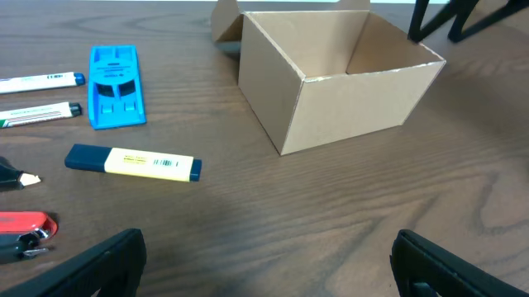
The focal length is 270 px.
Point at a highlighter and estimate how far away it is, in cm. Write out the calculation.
Pixel: (92, 157)
Edge pixels: (67, 155), (200, 170)
Size in the image = sqrt((200 - 67)^2 + (170 - 155)^2) = 134 px
Actual size: about 11.5 cm
Distance = focal length * actual size / size in the image = 270 * 11.5 / 134 = 23.2 cm
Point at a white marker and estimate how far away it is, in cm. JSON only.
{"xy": [15, 85], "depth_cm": 28.9}
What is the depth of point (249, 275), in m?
0.206
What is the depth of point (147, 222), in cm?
22.2
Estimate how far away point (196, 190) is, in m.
0.250
